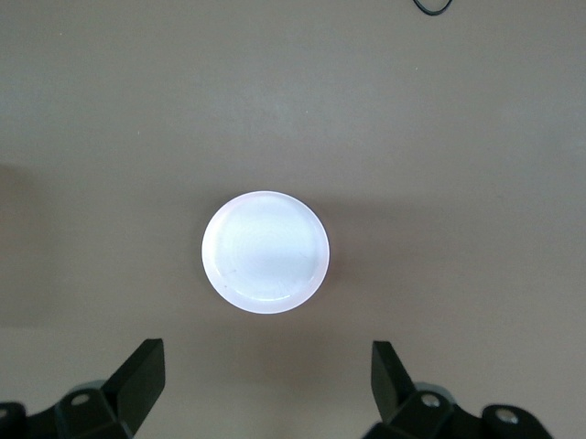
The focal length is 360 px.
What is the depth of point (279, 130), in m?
0.499
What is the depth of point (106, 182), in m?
0.516
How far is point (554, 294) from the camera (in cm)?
53.8
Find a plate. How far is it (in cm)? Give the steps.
Location: (265, 247)
Opposite edges: (201, 252), (329, 252)
Span in the image = 329 - 201 = 128 px
Physical span: about 18.5 cm
Depth = focal length * physical span / span in the image = 360 * 18.5 / 128 = 52.0 cm
